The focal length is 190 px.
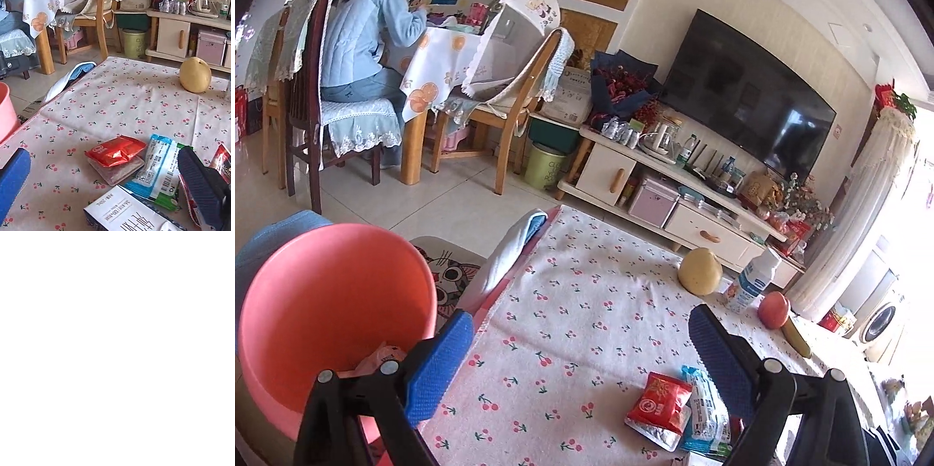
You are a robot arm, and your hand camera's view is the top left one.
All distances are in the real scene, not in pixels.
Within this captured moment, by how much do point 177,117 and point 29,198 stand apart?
0.30 metres

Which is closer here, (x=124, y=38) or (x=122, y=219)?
(x=122, y=219)

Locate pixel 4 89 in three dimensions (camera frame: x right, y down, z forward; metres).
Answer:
(-0.252, -0.054, 0.378)

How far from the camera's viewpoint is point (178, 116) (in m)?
0.36

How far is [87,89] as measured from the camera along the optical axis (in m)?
0.45

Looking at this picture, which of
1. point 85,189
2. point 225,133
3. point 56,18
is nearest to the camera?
point 85,189

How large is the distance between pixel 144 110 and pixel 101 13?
3.719 ft

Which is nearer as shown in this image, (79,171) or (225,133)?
(79,171)

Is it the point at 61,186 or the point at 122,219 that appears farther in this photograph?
the point at 61,186

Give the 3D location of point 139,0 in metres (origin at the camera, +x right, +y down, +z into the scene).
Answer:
(0.215, -0.951, 1.371)

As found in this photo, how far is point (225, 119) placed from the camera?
1.147ft

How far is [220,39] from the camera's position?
3.736ft

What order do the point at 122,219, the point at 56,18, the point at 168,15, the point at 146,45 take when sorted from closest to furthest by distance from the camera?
the point at 122,219 < the point at 168,15 < the point at 56,18 < the point at 146,45

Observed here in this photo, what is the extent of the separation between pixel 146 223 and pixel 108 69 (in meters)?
0.42

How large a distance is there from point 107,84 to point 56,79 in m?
1.08

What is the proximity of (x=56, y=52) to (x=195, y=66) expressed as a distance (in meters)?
1.65

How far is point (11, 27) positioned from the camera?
1.12m

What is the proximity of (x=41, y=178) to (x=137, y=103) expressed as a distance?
243 millimetres

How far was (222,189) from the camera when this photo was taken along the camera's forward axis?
7.3 centimetres

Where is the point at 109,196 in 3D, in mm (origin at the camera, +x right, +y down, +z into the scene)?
(-6, 96, 213)

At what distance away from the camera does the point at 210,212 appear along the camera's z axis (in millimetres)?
71

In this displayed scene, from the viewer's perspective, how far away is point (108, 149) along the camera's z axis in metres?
0.27

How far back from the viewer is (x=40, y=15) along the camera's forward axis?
116.5cm
